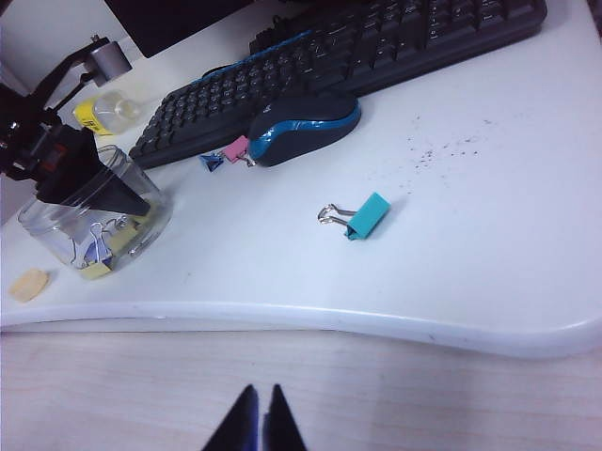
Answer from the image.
If the jar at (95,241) were removed, would the number of items to the left of the gripper, from the camera's view, go down?
yes
If you swept your eyes down from the top edge of the picture, which of the mouse or the teal clip would you come to first?
the mouse
If you subtract the horizontal image position of the mouse from that of the jar, measured from the left edge, is the result positive?
no
With depth measured from the camera, does `depth(the teal clip) > depth(the jar)` hold?
no
